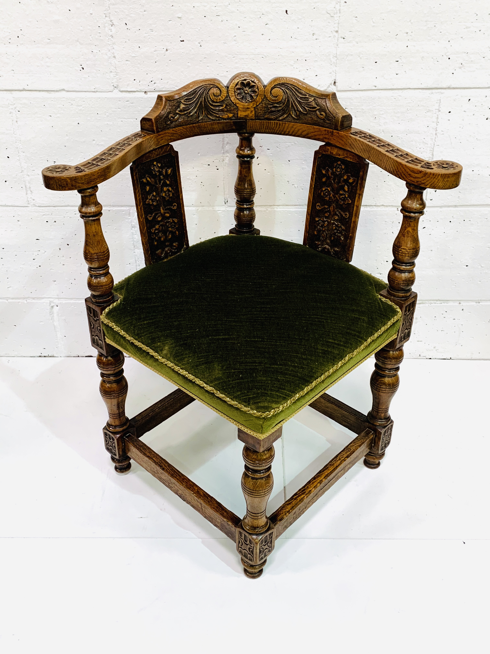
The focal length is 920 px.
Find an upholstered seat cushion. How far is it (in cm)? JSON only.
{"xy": [251, 325], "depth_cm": 148.6}
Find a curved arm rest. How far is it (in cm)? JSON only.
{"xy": [317, 133], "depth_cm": 162.8}
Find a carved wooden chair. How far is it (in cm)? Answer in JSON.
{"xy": [250, 292], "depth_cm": 156.5}
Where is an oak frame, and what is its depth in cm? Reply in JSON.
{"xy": [250, 119], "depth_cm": 166.3}
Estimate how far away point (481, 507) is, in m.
1.737
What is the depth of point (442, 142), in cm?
188.4
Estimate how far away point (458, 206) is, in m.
1.970
